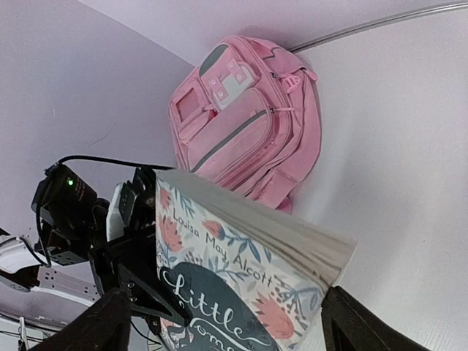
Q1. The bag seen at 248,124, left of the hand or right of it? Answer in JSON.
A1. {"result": "right"}

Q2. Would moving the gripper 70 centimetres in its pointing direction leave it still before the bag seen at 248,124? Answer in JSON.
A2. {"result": false}

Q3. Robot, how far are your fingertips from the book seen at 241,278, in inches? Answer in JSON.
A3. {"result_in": 1.3}

